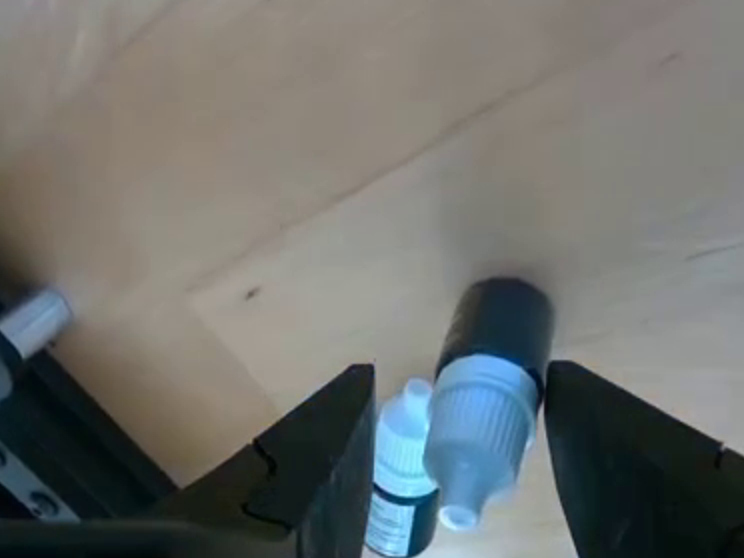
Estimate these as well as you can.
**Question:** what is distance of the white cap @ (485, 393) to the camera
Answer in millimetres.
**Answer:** I'd estimate 105 mm.

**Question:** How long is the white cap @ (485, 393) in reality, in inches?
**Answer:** close to 1.1 in

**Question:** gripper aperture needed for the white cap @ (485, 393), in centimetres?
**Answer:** Around 1.5 cm across.

